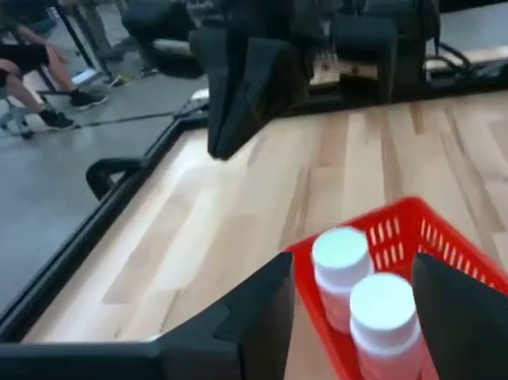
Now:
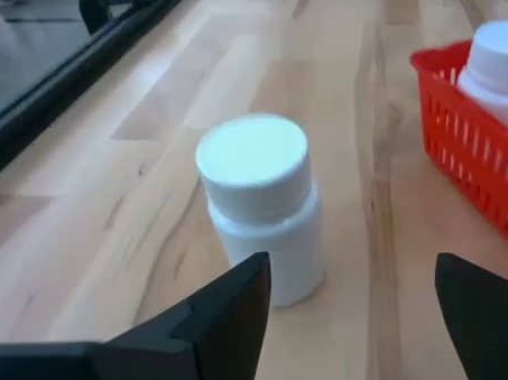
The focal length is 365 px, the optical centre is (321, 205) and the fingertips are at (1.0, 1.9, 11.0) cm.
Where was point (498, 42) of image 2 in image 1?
[326, 254]
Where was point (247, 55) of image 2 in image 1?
[206, 210]
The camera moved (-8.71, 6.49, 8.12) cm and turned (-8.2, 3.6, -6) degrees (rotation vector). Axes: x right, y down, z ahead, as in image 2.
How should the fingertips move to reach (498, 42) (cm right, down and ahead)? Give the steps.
In image 1: (326, 254)
Lens distortion: small
With the camera's turn undone = (326, 254) rotated by (8.2, -3.6, 6) degrees = (301, 201)
Disparity in x = 301 - 498 = -197 px
Pixels from centre = 301 - 321 = -20 px
Depth = (focal length * move right - pixels from centre * move ahead) / disparity = (365 * (-8.71) - (-20) * 8.12) / (-197) = (-3179.15 - (-162.4)) / (-197) = -3016.75 / (-197) = 15.3 cm
Right of the camera = (x - centre x) * depth / focal length = (498 - 321) * 15.3 / 365 = 7.4 cm
Down from the camera = (y - centre y) * depth / focal length = (42 - 205) * 15.3 / 365 = -6.8 cm
From the fingertips = (right, down, depth) - fingertips = (7.4, -6.8, 15.3) - (1.0, 1.9, 11.0) = (6.4, -8.7, 4.3) cm
Between the fingers? no
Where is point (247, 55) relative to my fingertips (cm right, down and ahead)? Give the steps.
In image 1: (206, 210)
Lens distortion: small
With the camera's turn undone = (206, 210) rotated by (8.2, -3.6, 6) degrees = (182, 143)
Disparity in y = 143 - 55 = 88 px
Pixels from centre = 143 - 205 = -62 px
Depth = (focal length * move down - pixels from centre * move ahead) / disparity = (365 * 6.49 - (-62) * 8.12) / 88 = (2368.85 - (-503.44)) / 88 = 2872.29 / 88 = 32.6 cm
Right of the camera = (x - centre x) * depth / focal length = (247 - 321) * 32.6 / 365 = -6.6 cm
Down from the camera = (y - centre y) * depth / focal length = (55 - 205) * 32.6 / 365 = -13.4 cm
From the fingertips = (right, down, depth) - fingertips = (-6.6, -13.4, 32.6) - (1.0, 1.9, 11.0) = (-7.6, -15.3, 21.6) cm
Between the fingers? no
